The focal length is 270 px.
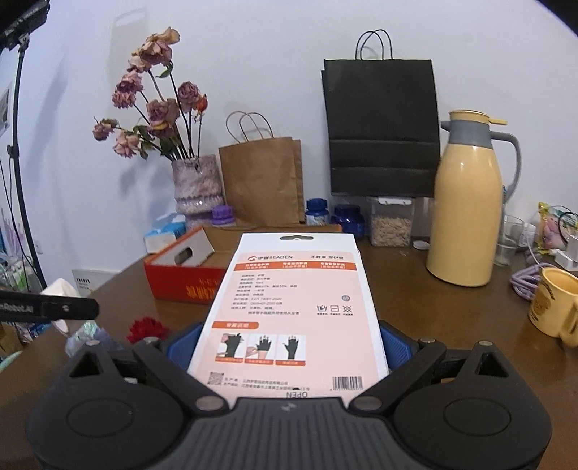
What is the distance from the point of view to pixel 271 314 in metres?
0.130

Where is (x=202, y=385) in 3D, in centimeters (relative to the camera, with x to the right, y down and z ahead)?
(-2.3, 3.2, 6.2)

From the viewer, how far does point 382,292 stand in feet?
1.397

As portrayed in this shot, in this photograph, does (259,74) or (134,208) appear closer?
(259,74)

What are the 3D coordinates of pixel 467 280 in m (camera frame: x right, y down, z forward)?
(0.318, 0.035, 0.403)

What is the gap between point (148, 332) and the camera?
310 millimetres

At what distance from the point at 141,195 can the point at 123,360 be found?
2.960ft

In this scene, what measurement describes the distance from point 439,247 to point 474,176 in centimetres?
14.7

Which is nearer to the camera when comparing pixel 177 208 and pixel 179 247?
pixel 179 247

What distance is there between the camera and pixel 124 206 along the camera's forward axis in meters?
0.839

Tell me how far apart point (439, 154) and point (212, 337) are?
22.86 inches

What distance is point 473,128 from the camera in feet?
1.086

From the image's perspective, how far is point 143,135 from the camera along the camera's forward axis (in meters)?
0.587

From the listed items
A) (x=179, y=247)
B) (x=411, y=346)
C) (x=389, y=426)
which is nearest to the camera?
(x=389, y=426)

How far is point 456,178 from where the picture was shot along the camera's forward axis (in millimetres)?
371

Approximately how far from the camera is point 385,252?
23.06 inches

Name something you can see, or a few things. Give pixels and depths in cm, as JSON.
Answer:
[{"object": "glove package", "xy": [294, 307], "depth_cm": 13.3}]

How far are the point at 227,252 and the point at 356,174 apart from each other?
1.138 feet
